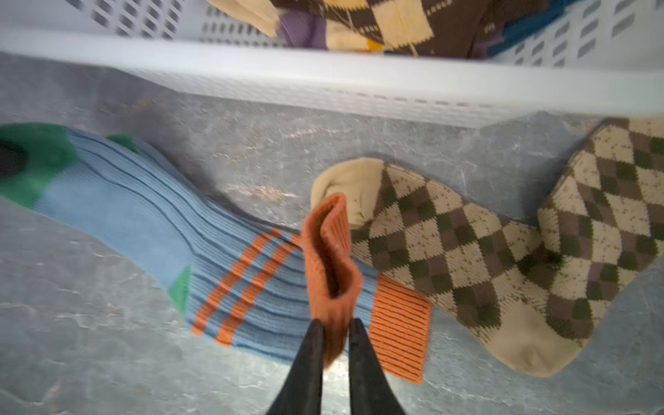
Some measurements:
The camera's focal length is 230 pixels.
Question: Give me the range from the camera to pixel column 224, row 217.
Answer: 18.9 centimeters.

Question: From this vantage point, how far off is pixel column 308, row 185?
Answer: 19.3 centimeters.

Question: Out of pixel column 148, row 226 and pixel column 555, row 289, which is closer in?
Answer: Pixel column 555, row 289.

Question: Does pixel column 463, row 51 fall at a range of less than 6 centimeters from the camera? (Y/N)
Answer: N.

Question: Say the depth of pixel column 569, row 140.
Answer: 16.8 centimeters.

Question: Does pixel column 602, row 141 fall at a range of less than 6.7 centimeters from the camera? (Y/N)
Answer: N.

